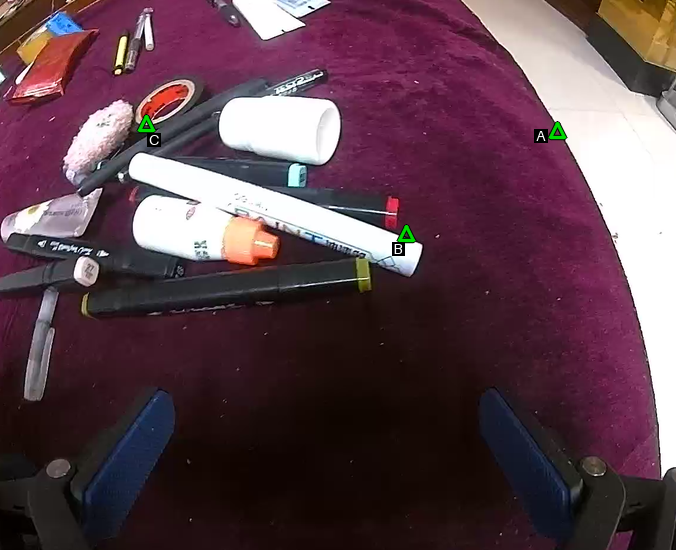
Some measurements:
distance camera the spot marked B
approximately 0.162 metres

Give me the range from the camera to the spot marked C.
approximately 0.199 metres

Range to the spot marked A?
approximately 0.180 metres

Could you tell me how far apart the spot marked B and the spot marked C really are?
approximately 0.178 metres

